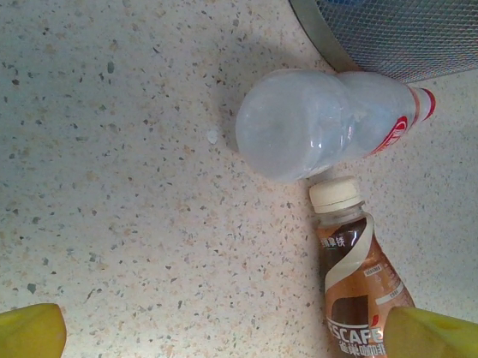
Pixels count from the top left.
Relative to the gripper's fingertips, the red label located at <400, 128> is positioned 11.2 cm to the right, 1.9 cm up and 14.3 cm forward.
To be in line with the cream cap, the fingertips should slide 7.2 cm to the right.
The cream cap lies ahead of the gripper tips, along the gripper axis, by 12.4 cm.
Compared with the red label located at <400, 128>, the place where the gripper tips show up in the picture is lower.
